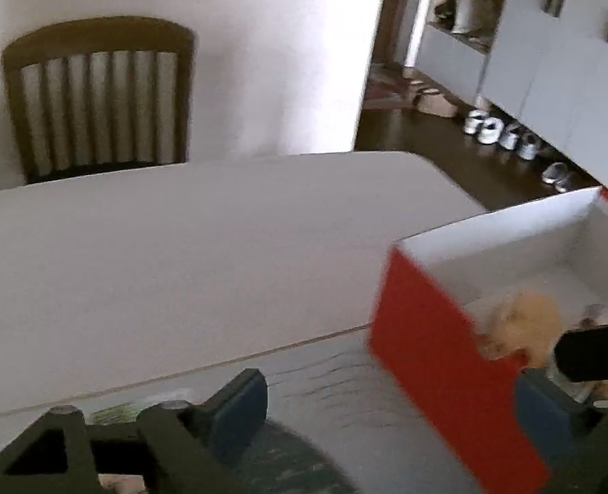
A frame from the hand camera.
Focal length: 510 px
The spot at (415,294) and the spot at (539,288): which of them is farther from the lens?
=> the spot at (539,288)
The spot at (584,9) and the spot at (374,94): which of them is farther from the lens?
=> the spot at (374,94)
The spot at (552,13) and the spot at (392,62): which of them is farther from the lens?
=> the spot at (392,62)
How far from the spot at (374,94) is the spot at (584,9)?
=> about 1.28 m
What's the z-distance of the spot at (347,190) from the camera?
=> about 0.59 m
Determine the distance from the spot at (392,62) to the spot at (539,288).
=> about 2.93 m
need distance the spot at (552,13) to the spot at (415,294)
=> about 2.26 m
